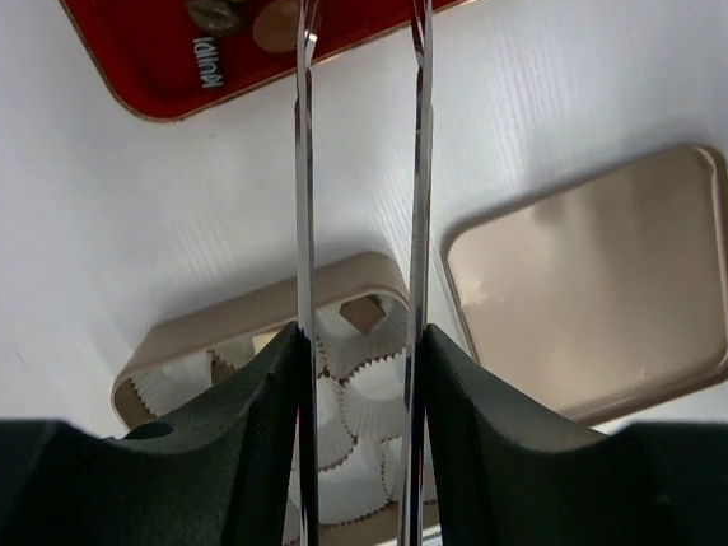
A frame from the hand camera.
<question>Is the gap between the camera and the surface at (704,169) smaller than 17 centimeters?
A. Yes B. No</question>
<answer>B</answer>
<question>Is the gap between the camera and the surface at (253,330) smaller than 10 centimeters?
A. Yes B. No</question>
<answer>B</answer>
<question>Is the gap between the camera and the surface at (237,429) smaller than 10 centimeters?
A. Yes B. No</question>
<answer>A</answer>
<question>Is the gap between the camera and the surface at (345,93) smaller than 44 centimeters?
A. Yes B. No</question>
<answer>A</answer>
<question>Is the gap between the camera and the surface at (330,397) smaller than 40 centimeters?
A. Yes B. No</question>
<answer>A</answer>
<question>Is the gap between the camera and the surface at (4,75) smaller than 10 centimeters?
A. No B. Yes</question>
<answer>A</answer>
